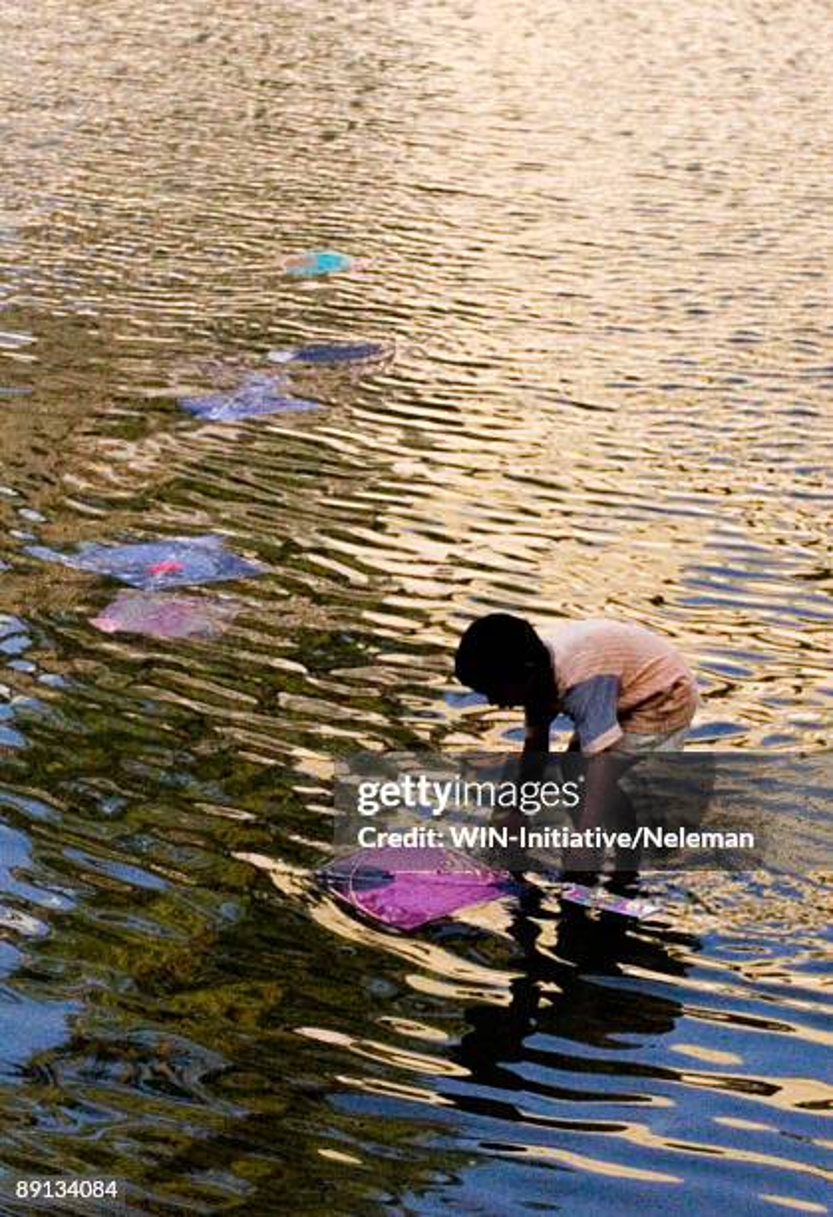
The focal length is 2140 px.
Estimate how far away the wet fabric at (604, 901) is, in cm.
821.5
